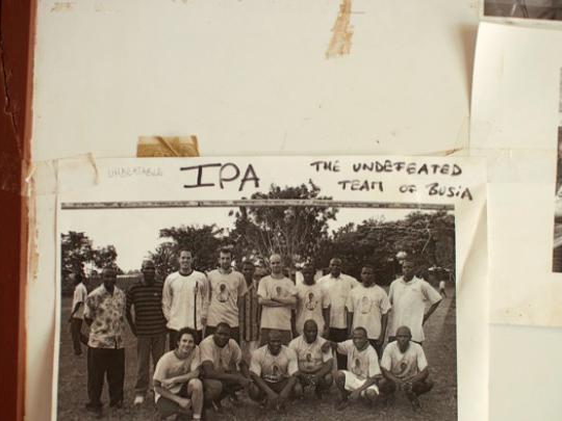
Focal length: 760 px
how long the yellowed tape piece seen at (167, 147) is? Round it.
Answer: 4 centimetres
